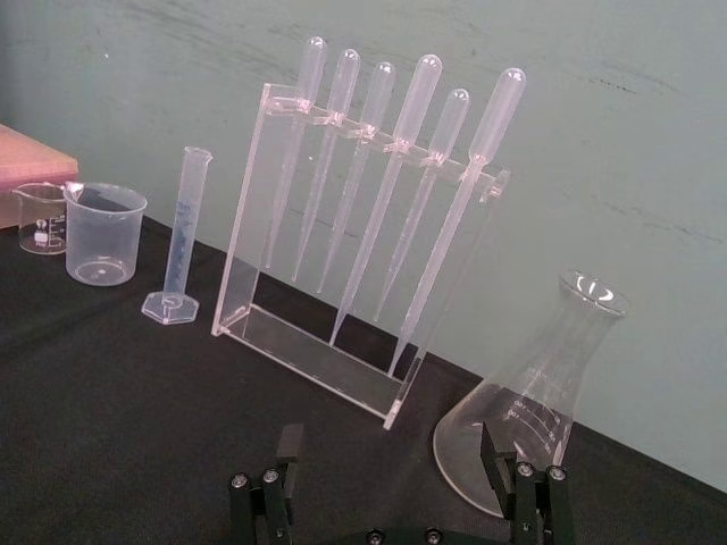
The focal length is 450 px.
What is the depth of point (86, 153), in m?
0.830
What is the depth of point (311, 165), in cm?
68.3
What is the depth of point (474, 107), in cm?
57.9
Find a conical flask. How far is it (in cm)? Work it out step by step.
Position in the image: (526, 402)
Endpoints: (458, 492), (621, 296)
Size in pixels = √((621 - 458)² + (492 - 296)²) = 255 px
Actual size ≈ 15.6 cm
Depth = focal length · actual size / size in pixels = 450 · 15.6 / 255 = 27.5 cm
